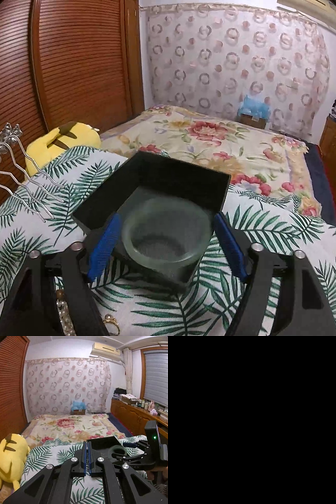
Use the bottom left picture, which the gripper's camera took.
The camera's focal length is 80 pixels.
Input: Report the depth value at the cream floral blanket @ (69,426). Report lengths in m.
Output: about 1.083 m
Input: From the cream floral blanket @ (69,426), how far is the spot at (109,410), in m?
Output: about 1.645 m
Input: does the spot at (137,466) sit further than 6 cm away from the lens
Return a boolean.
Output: true
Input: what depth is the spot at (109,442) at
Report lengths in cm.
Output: about 33.2 cm
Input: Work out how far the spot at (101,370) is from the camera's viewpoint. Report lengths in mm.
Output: about 1825 mm
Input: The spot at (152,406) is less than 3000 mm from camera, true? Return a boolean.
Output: true
